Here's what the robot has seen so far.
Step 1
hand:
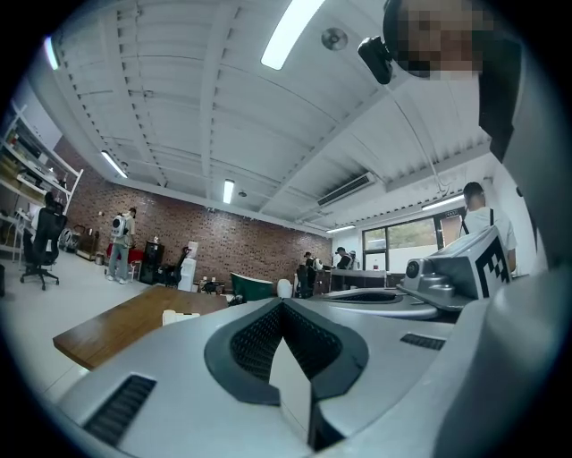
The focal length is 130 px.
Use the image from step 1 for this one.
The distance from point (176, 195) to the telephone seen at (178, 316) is 14 feet.
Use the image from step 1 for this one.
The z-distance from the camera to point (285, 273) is 14 feet.
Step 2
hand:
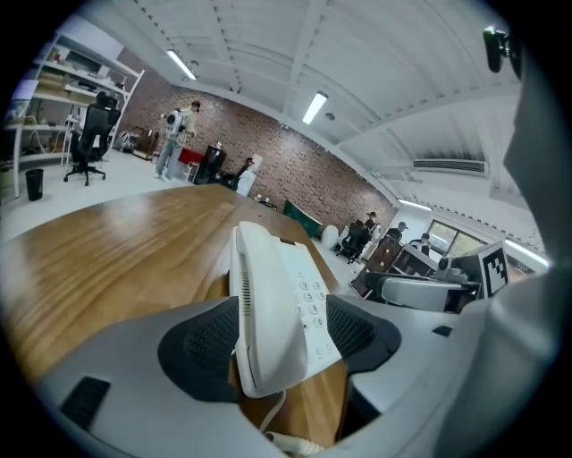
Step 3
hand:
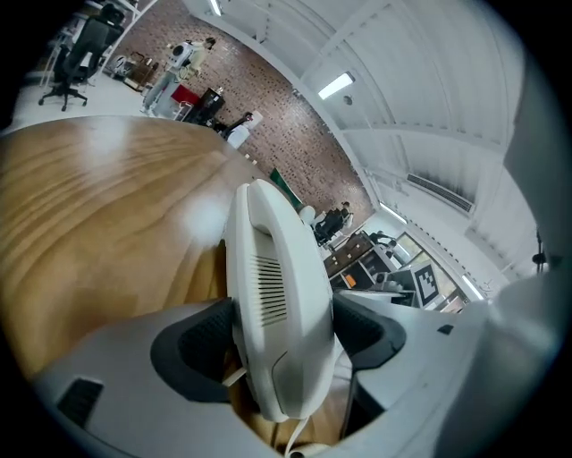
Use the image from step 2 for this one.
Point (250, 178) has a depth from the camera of 10 feet.
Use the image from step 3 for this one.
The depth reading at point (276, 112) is 8 feet.
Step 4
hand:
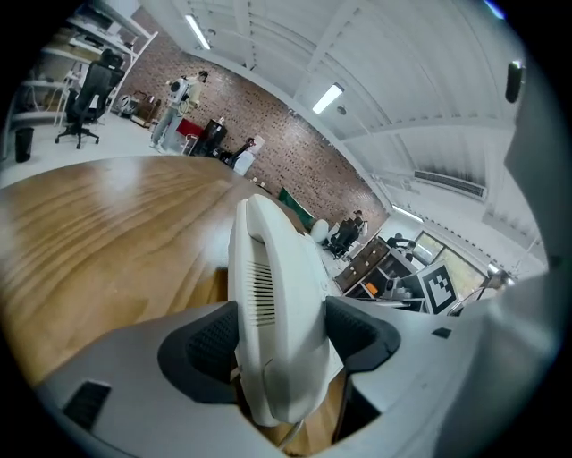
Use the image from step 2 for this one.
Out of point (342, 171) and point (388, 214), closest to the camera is point (342, 171).
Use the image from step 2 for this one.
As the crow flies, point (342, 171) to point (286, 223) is 12 feet.
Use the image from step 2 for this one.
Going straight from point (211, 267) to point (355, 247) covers 12 feet.
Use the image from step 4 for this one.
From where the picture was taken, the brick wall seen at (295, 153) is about 10 feet away.
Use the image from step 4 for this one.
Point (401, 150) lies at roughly 6 feet from the camera.
